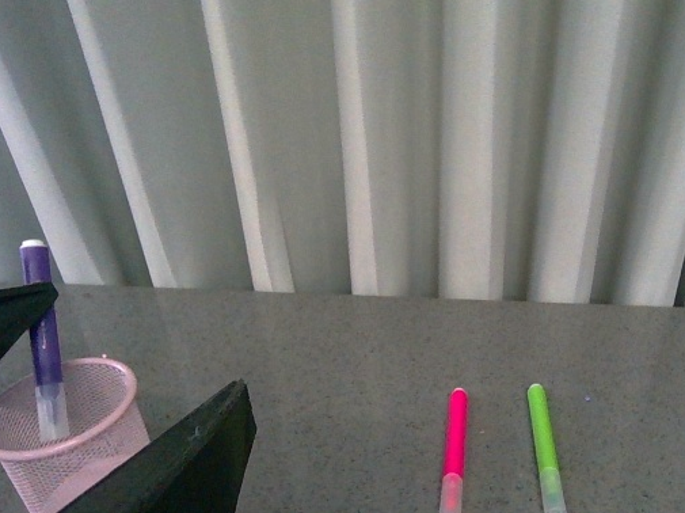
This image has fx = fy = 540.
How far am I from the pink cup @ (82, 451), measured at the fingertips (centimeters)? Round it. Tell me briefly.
Roughly 31 centimeters.
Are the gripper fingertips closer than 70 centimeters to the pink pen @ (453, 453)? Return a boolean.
True
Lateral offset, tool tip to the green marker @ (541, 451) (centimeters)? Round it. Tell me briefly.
About 9 centimeters to the right, I think.
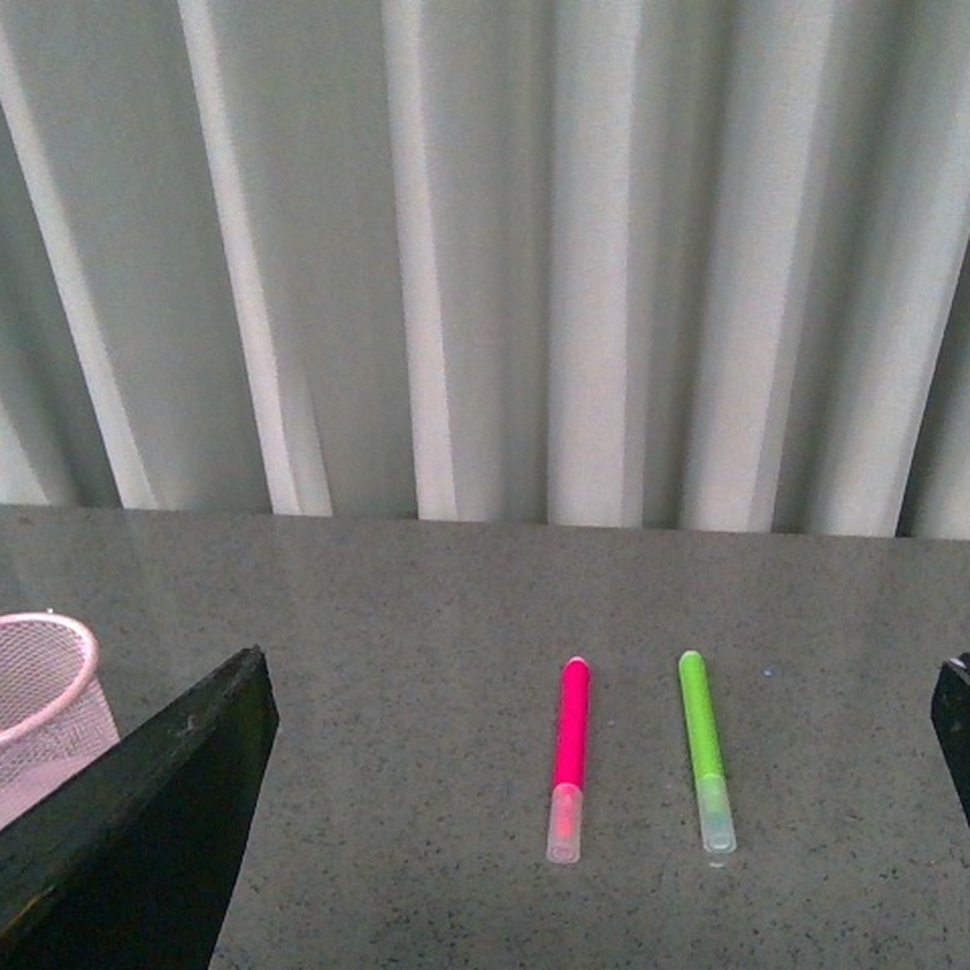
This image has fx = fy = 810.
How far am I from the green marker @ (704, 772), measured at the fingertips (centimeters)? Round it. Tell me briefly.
Roughly 35 centimeters.
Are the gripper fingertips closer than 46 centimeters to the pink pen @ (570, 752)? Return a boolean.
True
